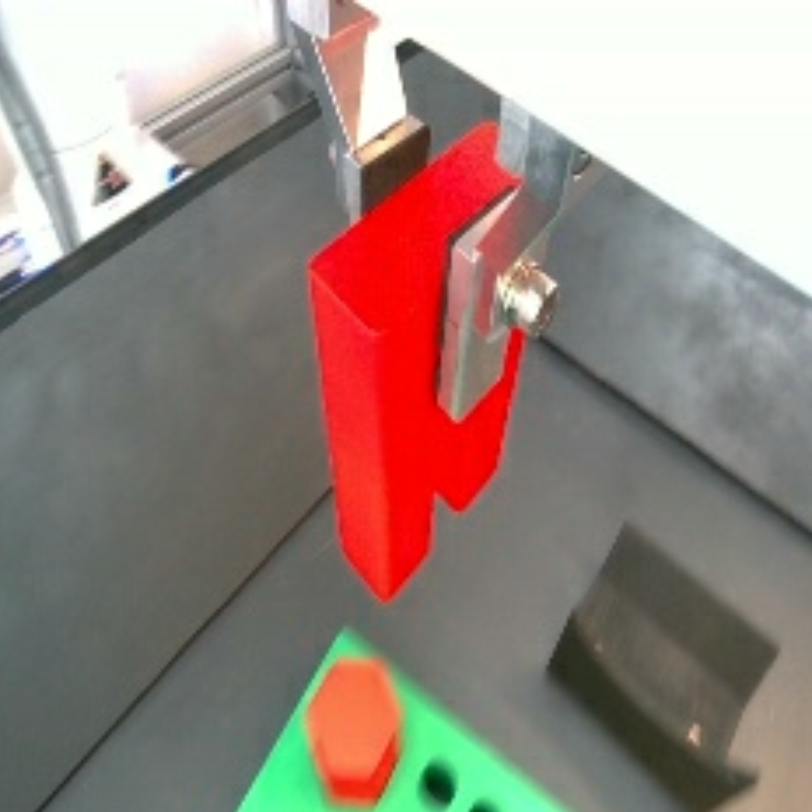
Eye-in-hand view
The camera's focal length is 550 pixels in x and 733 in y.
[request] Seen by the camera, which item is not farther left, the short red hexagonal peg at pixel 358,726 or the dark fixture at pixel 670,666?
[reply] The dark fixture.
[request] If the picture were rotated 270 degrees clockwise, would the short red hexagonal peg at pixel 358,726 appear above or below the dark fixture at pixel 670,666?
[reply] Below.
